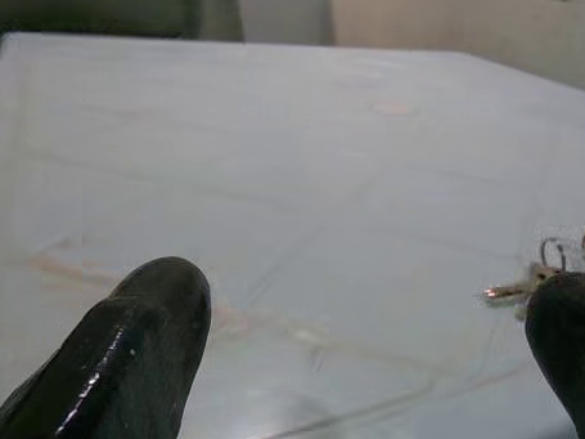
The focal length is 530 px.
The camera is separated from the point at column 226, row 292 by 10.0 inches.
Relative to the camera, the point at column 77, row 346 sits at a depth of 2.7 inches.
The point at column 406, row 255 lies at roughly 11.6 inches from the camera.
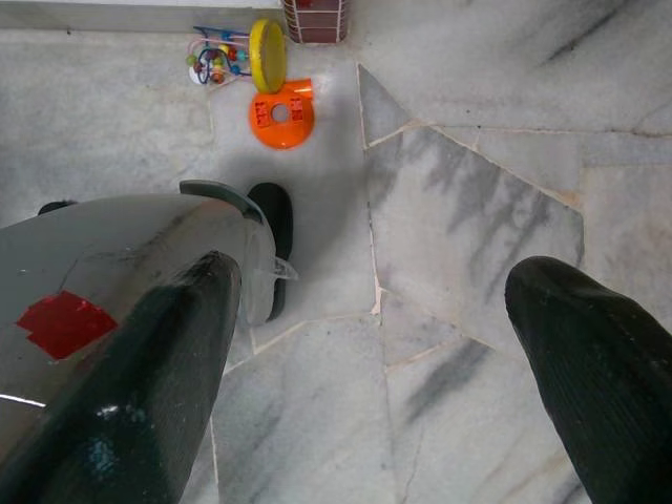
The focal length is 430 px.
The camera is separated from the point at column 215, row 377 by 3.6 inches.
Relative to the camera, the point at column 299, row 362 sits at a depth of 26.1 inches.
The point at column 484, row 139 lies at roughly 24.7 inches from the camera.
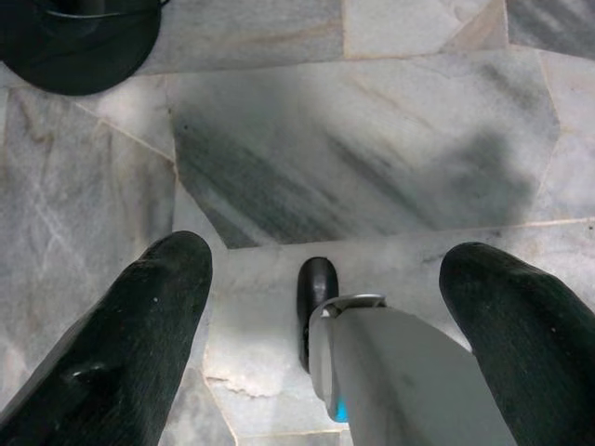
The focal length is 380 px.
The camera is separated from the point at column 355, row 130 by 26.1 inches.
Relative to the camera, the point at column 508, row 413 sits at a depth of 3.0 inches.
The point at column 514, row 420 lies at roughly 2.9 inches from the camera.
